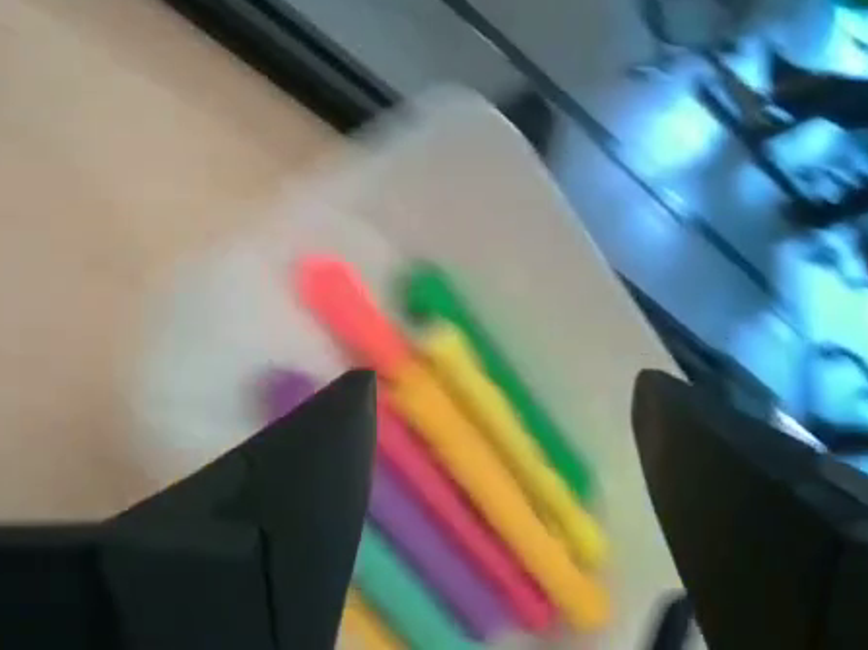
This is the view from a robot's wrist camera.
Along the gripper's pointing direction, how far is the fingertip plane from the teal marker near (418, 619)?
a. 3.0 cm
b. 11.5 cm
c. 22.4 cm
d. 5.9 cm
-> d. 5.9 cm
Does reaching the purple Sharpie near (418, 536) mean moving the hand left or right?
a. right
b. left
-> b. left
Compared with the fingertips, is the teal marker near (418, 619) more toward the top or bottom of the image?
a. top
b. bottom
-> b. bottom
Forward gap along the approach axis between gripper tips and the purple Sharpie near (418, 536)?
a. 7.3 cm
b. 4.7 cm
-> a. 7.3 cm
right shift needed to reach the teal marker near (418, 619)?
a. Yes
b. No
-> b. No
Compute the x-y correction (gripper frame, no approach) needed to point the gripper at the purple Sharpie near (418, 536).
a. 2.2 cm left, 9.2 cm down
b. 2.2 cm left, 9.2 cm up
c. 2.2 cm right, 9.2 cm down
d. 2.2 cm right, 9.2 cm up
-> a. 2.2 cm left, 9.2 cm down
